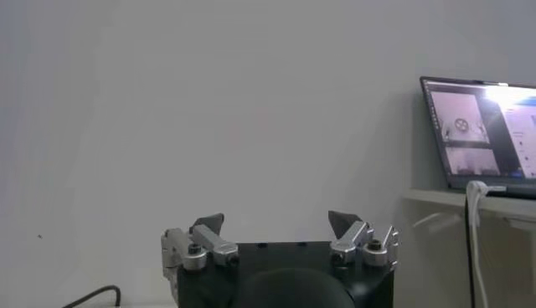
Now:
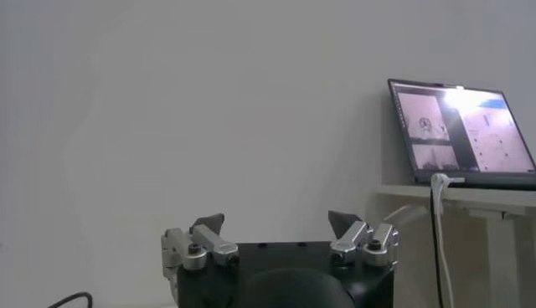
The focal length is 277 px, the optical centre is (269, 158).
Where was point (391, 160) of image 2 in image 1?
[422, 163]
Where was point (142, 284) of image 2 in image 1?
[167, 281]
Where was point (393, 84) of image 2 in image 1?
[425, 83]
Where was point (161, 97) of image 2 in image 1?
[186, 98]
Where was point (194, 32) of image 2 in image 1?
[219, 32]
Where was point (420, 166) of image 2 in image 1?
[454, 171]
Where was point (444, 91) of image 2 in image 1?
[484, 89]
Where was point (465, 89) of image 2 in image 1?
[509, 86]
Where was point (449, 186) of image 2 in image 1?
[487, 195]
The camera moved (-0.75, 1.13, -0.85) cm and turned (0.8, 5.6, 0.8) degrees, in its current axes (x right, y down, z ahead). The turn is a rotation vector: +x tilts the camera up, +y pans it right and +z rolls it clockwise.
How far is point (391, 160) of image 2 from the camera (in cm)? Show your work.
Match in image 1: (422, 163)
Lens distortion: small
Without the rotation = (422, 163) rotated by (-0.8, -5.6, -0.8) degrees = (388, 165)
Shift in y = 165 - 160 = 5 px, too small to triangulate
Estimated depth ≈ 74.1 cm
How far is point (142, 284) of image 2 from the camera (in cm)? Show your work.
Match in image 1: (167, 281)
Lens distortion: small
Without the rotation = (167, 281) rotated by (-0.8, -5.6, -0.8) degrees = (136, 293)
Shift in y = 293 - 284 = 9 px, too small to triangulate
Estimated depth ≈ 53.3 cm
